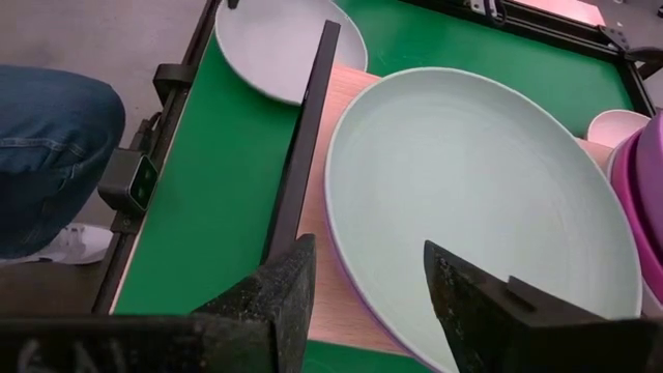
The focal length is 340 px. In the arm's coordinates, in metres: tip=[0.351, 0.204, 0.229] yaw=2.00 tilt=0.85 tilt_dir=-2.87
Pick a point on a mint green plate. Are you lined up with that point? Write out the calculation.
Mint green plate: pixel (459, 170)
Where the gripper would land if lowered straight down: (324, 293)
Gap right in the picture ≈ 0.096 m
Gap up in the picture ≈ 0.087 m
Picture right, in the arm's axes = (cos(yaw), sin(yaw)) = (cos(2.00), sin(2.00)) = (-0.416, 0.909)
Picture up, in the arm's axes = (-sin(yaw), cos(yaw)) = (-0.909, -0.416)
Move = gap right × picture right + gap up × picture up = 0.096 × (-0.416, 0.909) + 0.087 × (-0.909, -0.416) = (-0.119, 0.051) m
Goal = tip + move = (0.351, 0.204) + (-0.119, 0.051) = (0.232, 0.255) m
Length of the move = √((-0.119)² + 0.051²) = 0.129 m
Lined up (within 0.02 m)? 0.129 ≥ 0.02, so no
